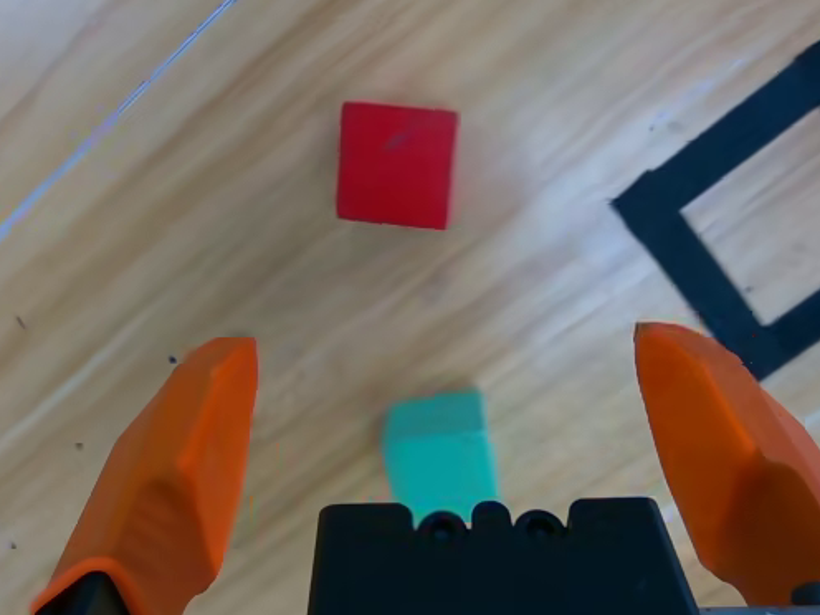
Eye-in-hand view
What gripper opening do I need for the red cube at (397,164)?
0.039 m.
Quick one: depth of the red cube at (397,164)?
0.222 m.
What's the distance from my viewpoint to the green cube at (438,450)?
0.251 m.
